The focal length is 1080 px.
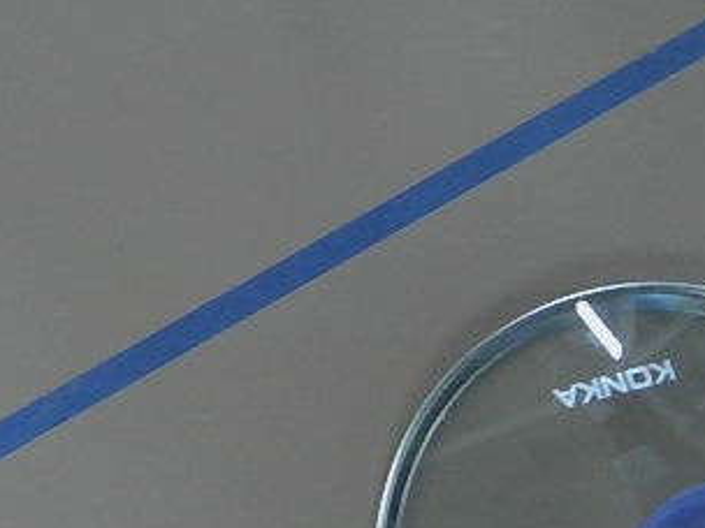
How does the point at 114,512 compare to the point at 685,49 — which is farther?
the point at 685,49

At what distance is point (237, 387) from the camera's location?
1.121 ft

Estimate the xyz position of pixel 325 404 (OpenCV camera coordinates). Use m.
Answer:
(-0.009, 0.045, 0.344)

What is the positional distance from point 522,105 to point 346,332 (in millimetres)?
95

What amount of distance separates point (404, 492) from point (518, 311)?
0.225 ft

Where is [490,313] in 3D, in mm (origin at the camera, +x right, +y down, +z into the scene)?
(44, 16, 353)

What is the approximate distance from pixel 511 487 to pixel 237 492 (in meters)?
0.087

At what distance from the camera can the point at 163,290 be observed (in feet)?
1.124

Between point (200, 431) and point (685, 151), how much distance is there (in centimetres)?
18.3

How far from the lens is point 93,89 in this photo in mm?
347

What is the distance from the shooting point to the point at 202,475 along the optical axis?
33.8 cm

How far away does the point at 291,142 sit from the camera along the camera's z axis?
1.154 ft

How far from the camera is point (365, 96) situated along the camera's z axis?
14.00 inches

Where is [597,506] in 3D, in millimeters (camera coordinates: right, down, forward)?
(77, 77, 350)

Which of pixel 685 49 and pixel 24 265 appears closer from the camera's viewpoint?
pixel 24 265

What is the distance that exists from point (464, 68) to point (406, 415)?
116 mm

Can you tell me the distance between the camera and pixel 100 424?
33.6 centimetres

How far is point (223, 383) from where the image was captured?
34.2 centimetres

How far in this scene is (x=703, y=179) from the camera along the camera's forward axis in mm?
365

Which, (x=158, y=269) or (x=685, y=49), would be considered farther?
(x=685, y=49)

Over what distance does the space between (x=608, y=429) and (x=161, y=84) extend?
183 millimetres
